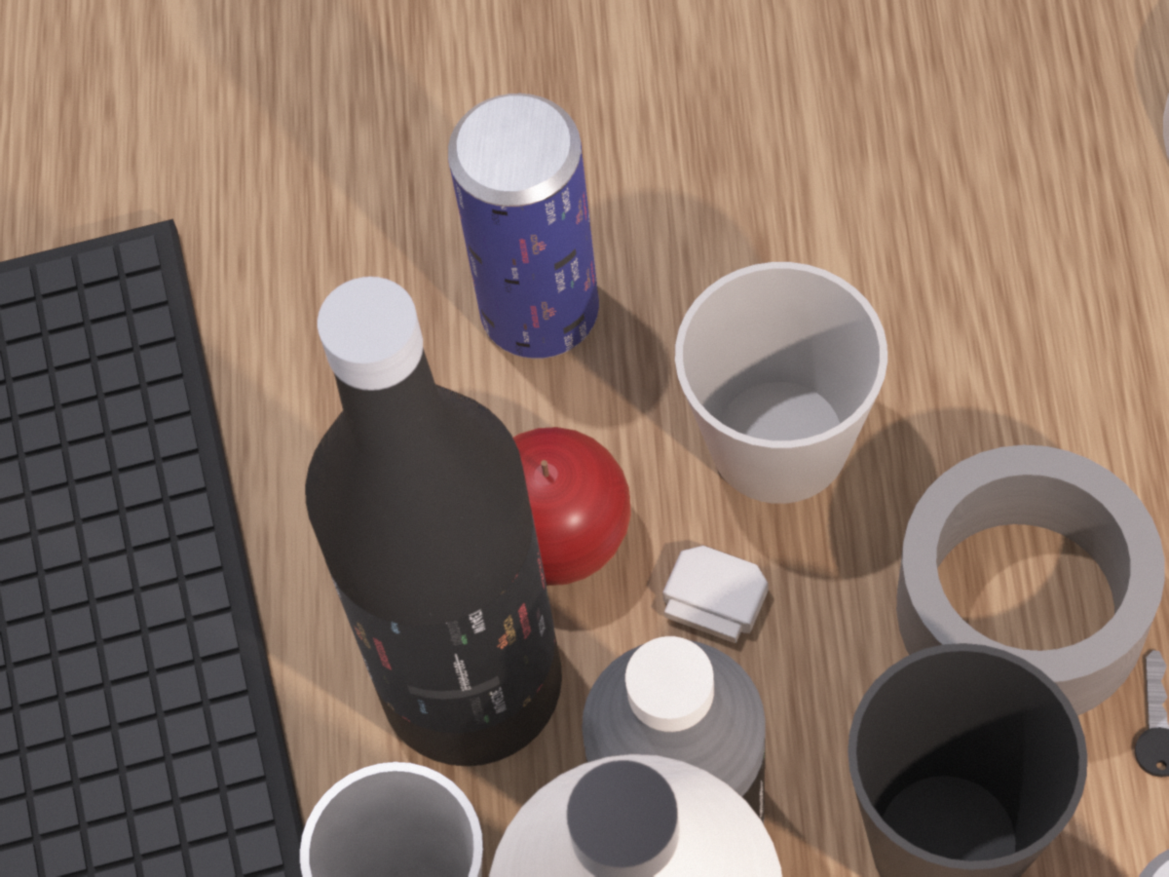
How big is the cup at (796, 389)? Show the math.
Real size ≈ 9.7 cm
Endpoints: (744, 268), (834, 478)
Apparent size = √((834 - 744)² + (478 - 268)²) = 228 px
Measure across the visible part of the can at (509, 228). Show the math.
Real size ≈ 5.2 cm
Endpoints: (465, 238), (589, 213)
Apparent size = √((589 - 465)² + (238 - 213)²) = 126 px
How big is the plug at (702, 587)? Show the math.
Real size ≈ 3.9 cm
Endpoints: (671, 576), (759, 609)
Apparent size = √((759 - 671)² + (609 - 576)²) = 94 px
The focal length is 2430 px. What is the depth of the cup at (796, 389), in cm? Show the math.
Distance from the camera = focal length × real size / apparent size = 2430 × 9.7 / 228 = 103.4 cm
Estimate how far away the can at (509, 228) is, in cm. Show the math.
Distance from the camera = focal length × real size / apparent size = 2430 × 5.2 / 126 = 100.3 cm
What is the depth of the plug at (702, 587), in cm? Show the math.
Distance from the camera = focal length × real size / apparent size = 2430 × 3.9 / 94 = 100.8 cm
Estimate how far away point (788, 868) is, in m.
0.96
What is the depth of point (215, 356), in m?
1.08
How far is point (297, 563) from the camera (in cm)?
103.3
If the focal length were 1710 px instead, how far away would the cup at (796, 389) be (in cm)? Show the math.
Distance from the camera = focal length × real size / apparent size = 1710 × 9.7 / 228 = 72.8 cm
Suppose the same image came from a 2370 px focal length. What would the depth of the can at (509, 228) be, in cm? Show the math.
Distance from the camera = focal length × real size / apparent size = 2370 × 5.2 / 126 = 97.8 cm
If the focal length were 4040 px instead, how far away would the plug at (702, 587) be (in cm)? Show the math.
Distance from the camera = focal length × real size / apparent size = 4040 × 3.9 / 94 = 167.6 cm
